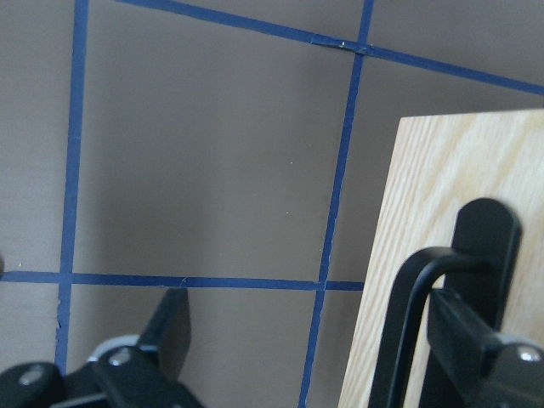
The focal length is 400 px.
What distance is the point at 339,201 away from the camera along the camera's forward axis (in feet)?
1.297

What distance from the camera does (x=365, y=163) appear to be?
0.395 meters

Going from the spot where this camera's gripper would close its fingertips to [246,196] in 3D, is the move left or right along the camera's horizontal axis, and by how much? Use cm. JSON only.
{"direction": "left", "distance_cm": 4.1}

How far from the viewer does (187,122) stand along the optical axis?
345 millimetres

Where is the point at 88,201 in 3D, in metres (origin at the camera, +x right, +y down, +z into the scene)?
(-0.160, -0.001, 0.335)

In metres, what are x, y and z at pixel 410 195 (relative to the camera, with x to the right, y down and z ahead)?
(0.067, -0.004, 0.201)

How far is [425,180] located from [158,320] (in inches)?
5.43

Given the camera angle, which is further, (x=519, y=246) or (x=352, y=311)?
(x=352, y=311)

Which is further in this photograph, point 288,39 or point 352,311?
point 352,311

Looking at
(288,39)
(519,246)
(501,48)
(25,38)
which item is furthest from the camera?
(501,48)

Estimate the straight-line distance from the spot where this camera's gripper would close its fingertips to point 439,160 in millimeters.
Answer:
90

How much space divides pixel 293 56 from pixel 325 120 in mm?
65

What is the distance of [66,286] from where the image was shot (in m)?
0.342

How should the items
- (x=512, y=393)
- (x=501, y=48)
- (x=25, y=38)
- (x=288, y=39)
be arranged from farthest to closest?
(x=501, y=48), (x=288, y=39), (x=25, y=38), (x=512, y=393)

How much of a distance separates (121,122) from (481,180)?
27.8 centimetres

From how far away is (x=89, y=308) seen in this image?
351 mm

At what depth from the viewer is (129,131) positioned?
33.4cm

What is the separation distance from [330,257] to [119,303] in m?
0.204

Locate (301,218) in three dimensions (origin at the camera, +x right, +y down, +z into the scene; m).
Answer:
(0.022, 0.016, 0.388)

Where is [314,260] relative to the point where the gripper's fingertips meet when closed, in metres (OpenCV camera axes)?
(0.024, 0.019, 0.241)

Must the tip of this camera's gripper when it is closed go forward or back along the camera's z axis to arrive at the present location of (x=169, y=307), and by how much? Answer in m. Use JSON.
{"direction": "back", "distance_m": 0.031}

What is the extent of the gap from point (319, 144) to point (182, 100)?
0.430 ft

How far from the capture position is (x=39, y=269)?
1.096 ft

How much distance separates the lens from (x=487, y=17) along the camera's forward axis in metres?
0.403

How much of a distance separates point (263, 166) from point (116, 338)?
206 mm

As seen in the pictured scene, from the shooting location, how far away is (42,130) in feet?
1.038
